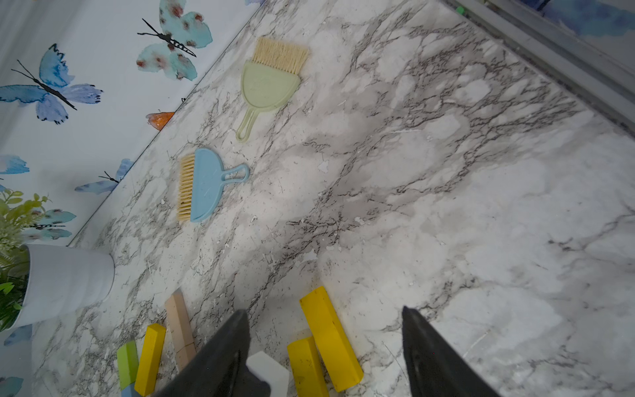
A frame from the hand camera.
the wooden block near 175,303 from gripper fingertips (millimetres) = 353
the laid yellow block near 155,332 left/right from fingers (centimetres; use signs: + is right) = -26.3
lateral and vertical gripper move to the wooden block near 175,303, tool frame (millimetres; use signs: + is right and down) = -226, 206
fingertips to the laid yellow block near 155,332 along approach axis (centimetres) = 16.2
